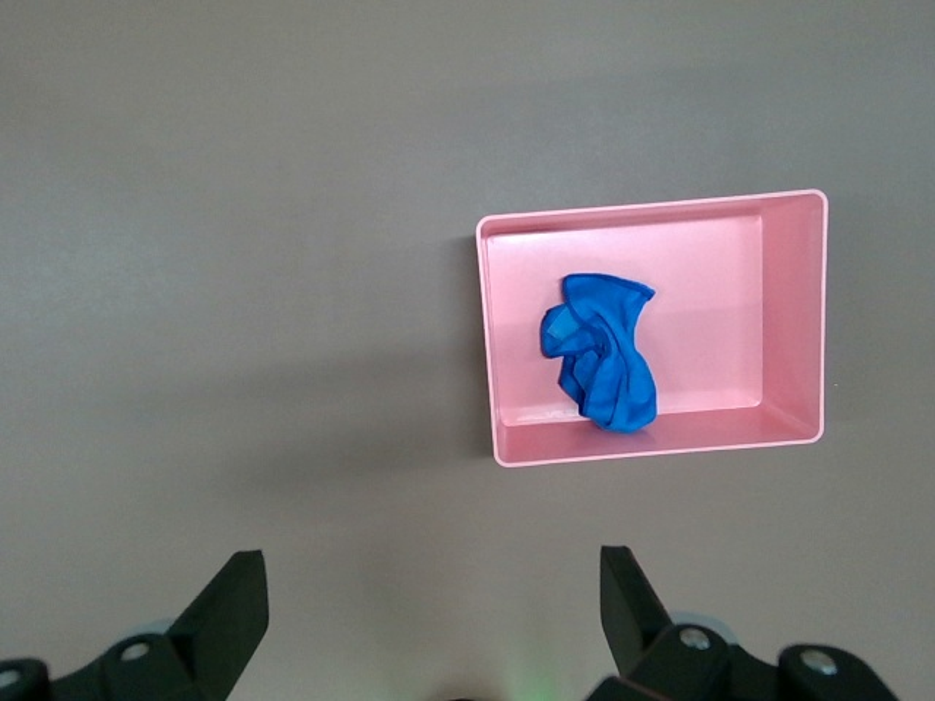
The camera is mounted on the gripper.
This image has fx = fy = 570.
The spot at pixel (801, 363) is 6 cm above the table.
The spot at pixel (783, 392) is 3 cm above the table.
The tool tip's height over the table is 47 cm.
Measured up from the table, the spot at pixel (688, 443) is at 7 cm.
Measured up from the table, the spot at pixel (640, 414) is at 5 cm.
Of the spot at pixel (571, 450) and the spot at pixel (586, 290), the spot at pixel (586, 290) is lower.
